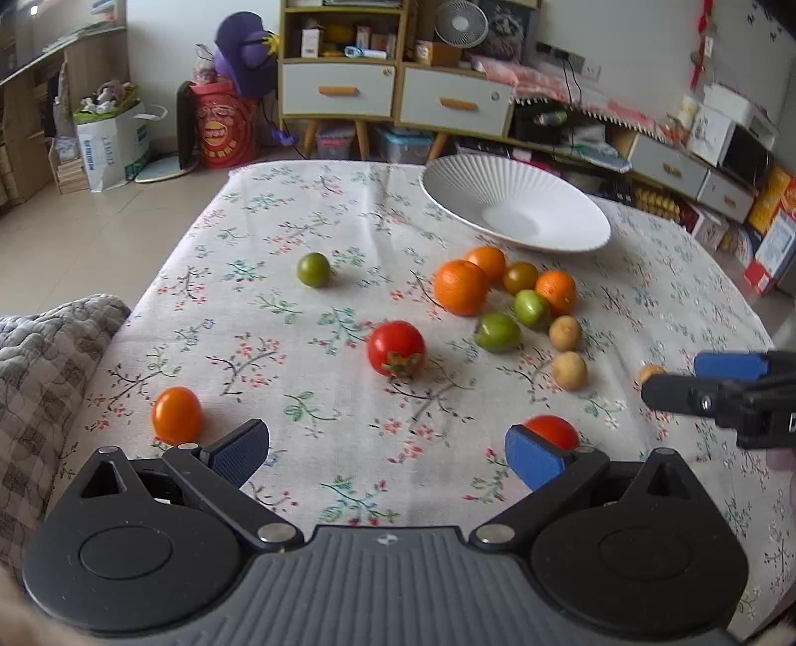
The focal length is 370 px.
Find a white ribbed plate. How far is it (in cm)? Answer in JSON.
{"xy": [515, 202], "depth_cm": 40.6}
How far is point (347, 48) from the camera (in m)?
0.93
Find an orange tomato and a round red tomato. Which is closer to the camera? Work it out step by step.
Orange tomato: at (175, 416), depth ≈ 18.0 cm
Round red tomato: at (396, 346), depth ≈ 22.0 cm
Comparison: 18.0 < 22.0
Closer: orange tomato
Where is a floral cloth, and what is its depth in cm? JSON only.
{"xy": [363, 447], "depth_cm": 20.4}
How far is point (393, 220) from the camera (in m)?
0.36
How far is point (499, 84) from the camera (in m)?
0.96
